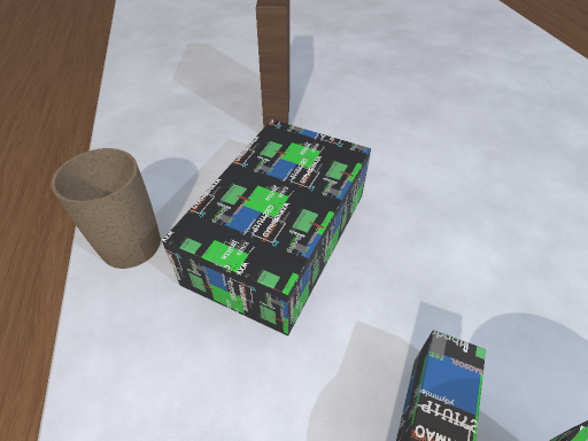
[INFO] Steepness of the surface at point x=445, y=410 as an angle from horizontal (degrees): 0°
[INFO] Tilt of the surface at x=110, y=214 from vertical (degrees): 1°
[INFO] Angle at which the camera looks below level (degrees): 49°
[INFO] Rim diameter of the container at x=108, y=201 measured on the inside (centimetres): 4.6 centimetres
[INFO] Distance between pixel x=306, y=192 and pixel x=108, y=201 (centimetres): 11.9 centimetres
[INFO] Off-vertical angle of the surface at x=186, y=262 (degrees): 0°
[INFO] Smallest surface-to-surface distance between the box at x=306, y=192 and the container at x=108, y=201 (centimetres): 3.0 centimetres
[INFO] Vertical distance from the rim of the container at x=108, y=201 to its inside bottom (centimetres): 6.7 centimetres
